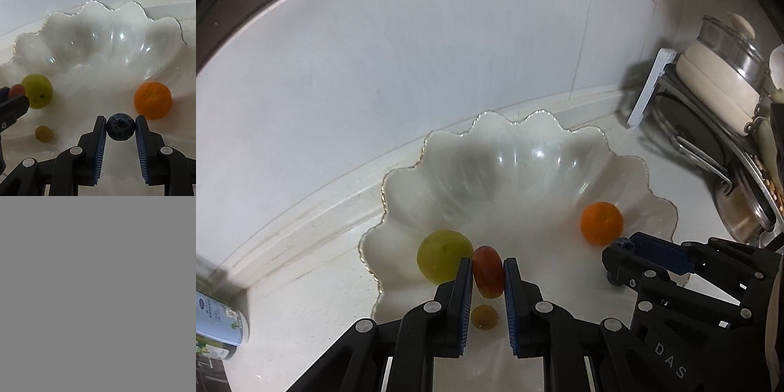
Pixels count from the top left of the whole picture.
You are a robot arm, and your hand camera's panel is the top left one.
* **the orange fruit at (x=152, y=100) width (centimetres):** 4.4
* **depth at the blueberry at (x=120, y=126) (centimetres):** 11.1
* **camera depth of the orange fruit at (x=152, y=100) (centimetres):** 16.9
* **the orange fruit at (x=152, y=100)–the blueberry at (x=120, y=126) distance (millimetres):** 68
